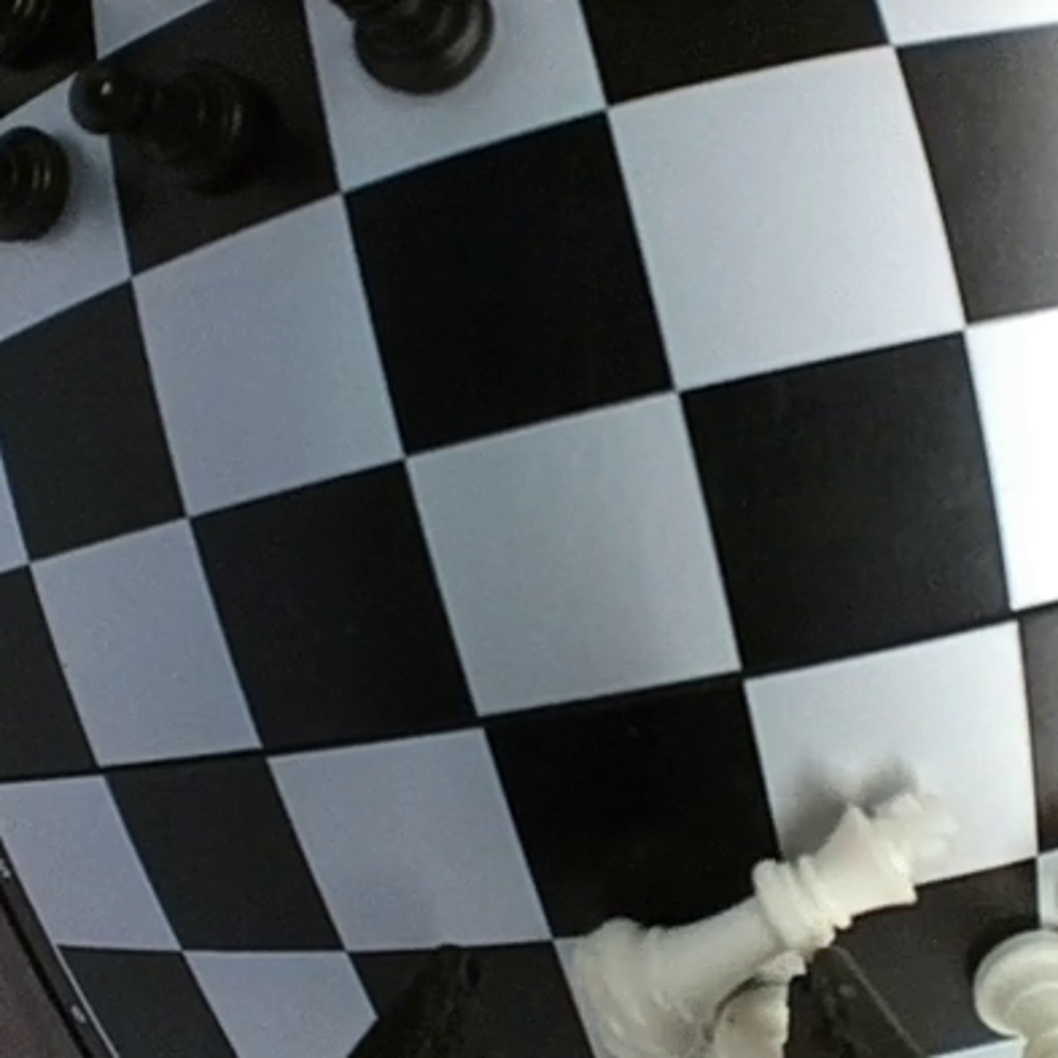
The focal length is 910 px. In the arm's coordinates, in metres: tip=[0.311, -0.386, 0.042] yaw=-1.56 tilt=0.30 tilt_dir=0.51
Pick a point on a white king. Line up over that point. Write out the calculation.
White king: at (779, 913)
Spot straight below the gripper: (649, 945)
Error right in the picture ≈ 0.015 m
Error up in the picture ≈ 0.007 m
Picture right, in the arm's axes = (cos(yaw), sin(yaw)) = (cos(-1.56), sin(-1.56)) = (0.011, -1.000)
Picture up, in the arm's axes = (-sin(yaw), cos(yaw)) = (1.000, 0.011)
Move = error right · picture right + error up · picture up = 0.015 · (0.011, -1.000) + 0.007 · (1.000, 0.011) = (0.007, -0.015) m
Goal = tip + move = (0.311, -0.386) + (0.007, -0.015) = (0.318, -0.401) m
Distance to move = √(0.007² + (-0.015)²) = 0.017 m
Lined up before the move (within 0.02 m)? 0.017 < 0.02, so yes
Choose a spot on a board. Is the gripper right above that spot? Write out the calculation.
Board: at (523, 281)
Spot straight below the gripper: (649, 945)
Error right in the picture ≈ -0.014 m
Error up in the picture ≈ 0.077 m
Picture right, in the arm's axes = (cos(yaw), sin(yaw)) = (cos(-1.56), sin(-1.56)) = (0.011, -1.000)
Picture up, in the arm's axes = (-sin(yaw), cos(yaw)) = (1.000, 0.011)
Move = error right · picture right + error up · picture up = -0.014 · (0.011, -1.000) + 0.077 · (1.000, 0.011) = (0.077, 0.015) m
Goal = tip + move = (0.311, -0.386) + (0.077, 0.015) = (0.388, -0.371) m
Distance to move = √(0.077² + 0.015²) = 0.078 m
Lined up (within 0.02 m)? 0.078 ≥ 0.02, so no
